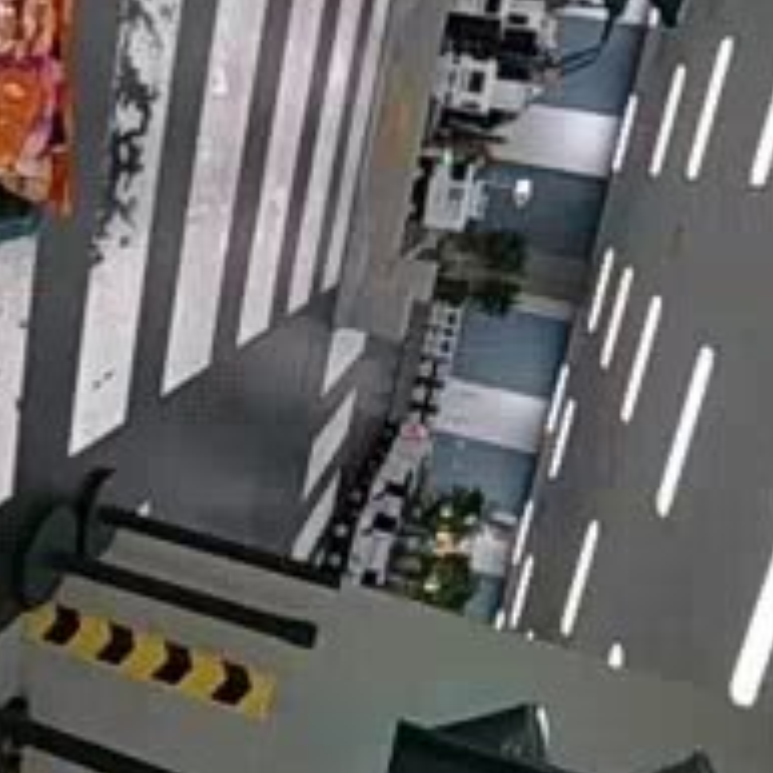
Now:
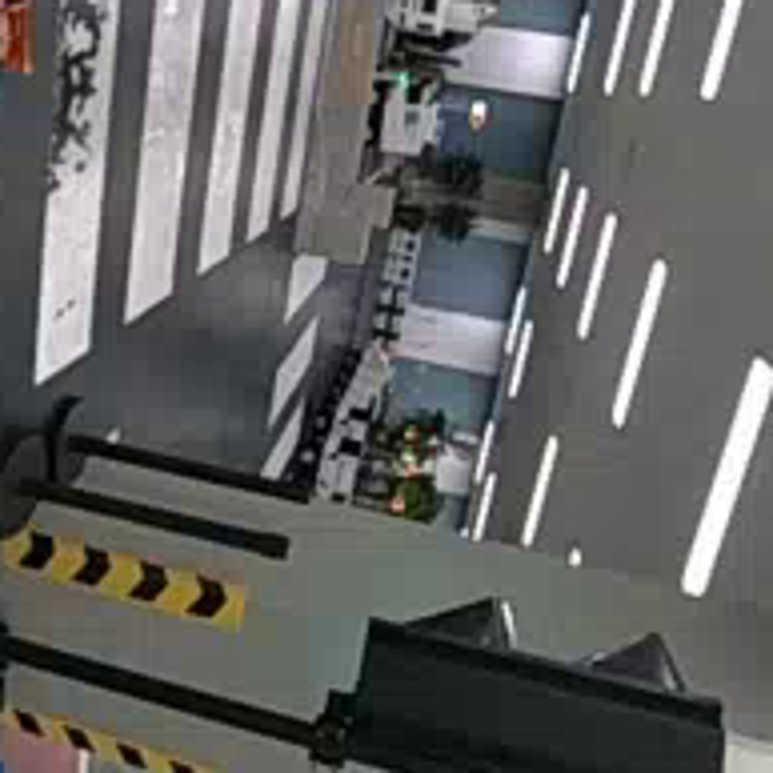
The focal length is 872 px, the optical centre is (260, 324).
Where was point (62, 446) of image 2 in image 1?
[92, 519]
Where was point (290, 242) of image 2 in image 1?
[330, 315]
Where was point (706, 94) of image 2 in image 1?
[756, 181]
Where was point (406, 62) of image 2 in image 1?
[451, 138]
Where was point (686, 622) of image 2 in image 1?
[732, 736]
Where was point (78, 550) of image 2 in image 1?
[102, 626]
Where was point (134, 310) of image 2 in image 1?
[171, 382]
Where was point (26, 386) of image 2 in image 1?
[59, 456]
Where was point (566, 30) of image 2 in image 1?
[614, 110]
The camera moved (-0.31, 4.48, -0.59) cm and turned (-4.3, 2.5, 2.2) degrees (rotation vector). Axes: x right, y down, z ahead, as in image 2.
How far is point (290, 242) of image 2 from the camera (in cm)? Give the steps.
Same point in image 1: (330, 315)
Lens distortion: small
Without the rotation = (330, 315) rotated by (4.3, -2.5, -2.2) degrees = (290, 248)
Disparity in y = 248 - 242 = 6 px, too small to triangulate
Depth by eye ≈ 658.2 cm
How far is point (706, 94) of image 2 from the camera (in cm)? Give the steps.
Same point in image 1: (756, 181)
Lens distortion: small
Without the rotation = (756, 181) rotated by (4.3, -2.5, -2.2) degrees = (707, 99)
Disparity in y = 99 - 94 = 5 px, too small to triangulate
Depth by eye ≈ 585.9 cm
